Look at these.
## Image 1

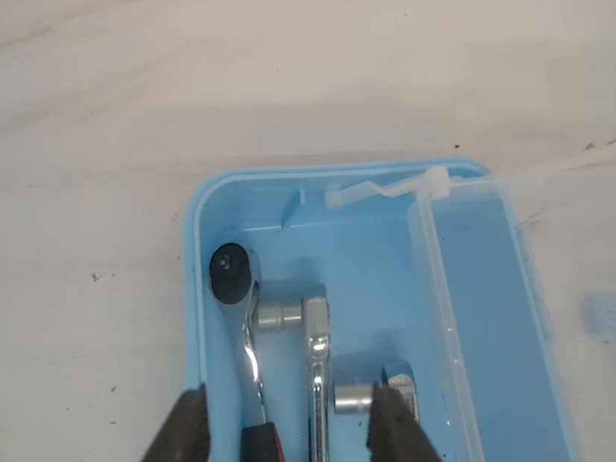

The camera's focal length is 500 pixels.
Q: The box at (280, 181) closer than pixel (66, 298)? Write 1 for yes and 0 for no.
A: 1
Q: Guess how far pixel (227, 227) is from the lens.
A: 26.9 centimeters
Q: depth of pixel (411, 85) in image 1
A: 33.4 centimeters
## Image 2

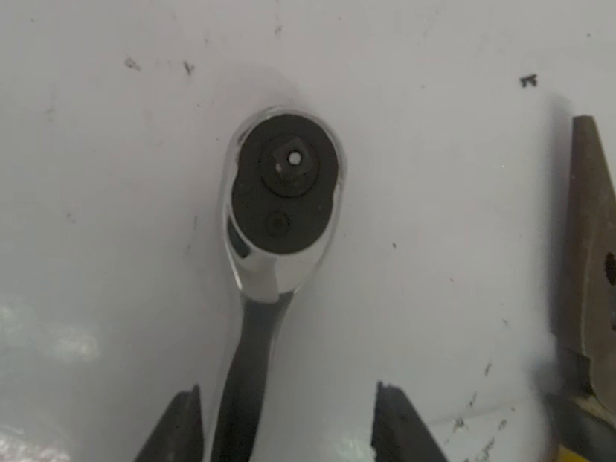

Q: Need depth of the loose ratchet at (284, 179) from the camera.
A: 10.8 centimeters
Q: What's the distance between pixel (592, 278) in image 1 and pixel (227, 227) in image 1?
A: 23.1 centimeters
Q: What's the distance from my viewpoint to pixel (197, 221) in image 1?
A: 21.3 centimeters
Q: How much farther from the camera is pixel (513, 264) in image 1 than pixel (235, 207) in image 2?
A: 13.6 centimeters
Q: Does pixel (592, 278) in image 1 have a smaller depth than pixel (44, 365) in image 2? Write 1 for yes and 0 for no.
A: 0
